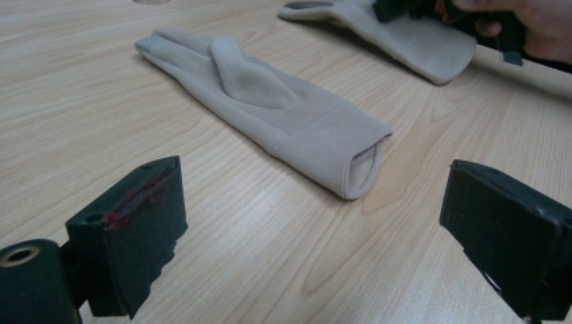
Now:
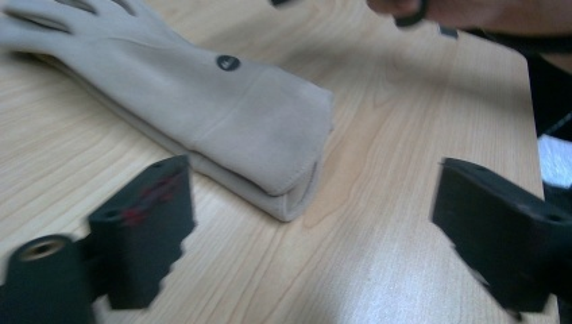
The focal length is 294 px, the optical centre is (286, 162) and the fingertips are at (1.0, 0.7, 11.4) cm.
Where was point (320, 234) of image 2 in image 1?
[377, 220]
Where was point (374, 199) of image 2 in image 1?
[429, 198]
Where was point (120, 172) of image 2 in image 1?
[208, 152]
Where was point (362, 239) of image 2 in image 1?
[417, 229]
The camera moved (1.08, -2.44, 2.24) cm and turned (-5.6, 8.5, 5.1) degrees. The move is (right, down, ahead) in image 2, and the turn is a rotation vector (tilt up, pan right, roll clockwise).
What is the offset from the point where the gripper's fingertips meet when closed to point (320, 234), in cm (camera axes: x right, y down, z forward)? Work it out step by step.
Same point in image 1: (377, 220)
Lens distortion: small
Without the rotation = (377, 220) rotated by (5.6, -8.5, -5.1) degrees = (333, 183)
Disparity in y = 183 − 234 = -51 px
Pixels from centre = 183 − 162 = 21 px
Depth = (focal length × move down − pixels from centre × move ahead) ÷ disparity = (294 × (-2.44) − 21 × 2.24) ÷ (-51) = (-717.36 − 47.04) ÷ (-51) = -764.4 ÷ (-51) = 15.0 cm
Right of the camera = (x − centre x) × depth ÷ focal length = (320 − 286) × 15.0 ÷ 294 = 1.7 cm
Down from the camera = (y − centre y) × depth ÷ focal length = (234 − 162) × 15.0 ÷ 294 = 3.7 cm
Offset = (right, down, depth) − fingertips = (1.7, 3.7, 15.0) − (1.0, 0.7, 11.4) = (0.7, 3.0, 3.6) cm
Between the fingers? no
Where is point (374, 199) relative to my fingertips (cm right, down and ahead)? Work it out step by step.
Same point in image 1: (429, 198)
Lens distortion: small
Without the rotation = (429, 198) rotated by (5.6, -8.5, -5.1) degrees = (379, 158)
Disparity in y = 158 − 199 = -41 px
Pixels from centre = 158 − 162 = -4 px
Depth = (focal length × move down − pixels from centre × move ahead) ÷ disparity = (294 × (-2.44) − (-4) × 2.24) ÷ (-41) = (-717.36 − (-8.96)) ÷ (-41) = -708.4 ÷ (-41) = 17.3 cm
Right of the camera = (x − centre x) × depth ÷ focal length = (374 − 286) × 17.3 ÷ 294 = 5.2 cm
Down from the camera = (y − centre y) × depth ÷ focal length = (199 − 162) × 17.3 ÷ 294 = 2.2 cm
Offset = (right, down, depth) − fingertips = (5.2, 2.2, 17.3) − (1.0, 0.7, 11.4) = (4.2, 1.5, 5.9) cm
Between the fingers? no
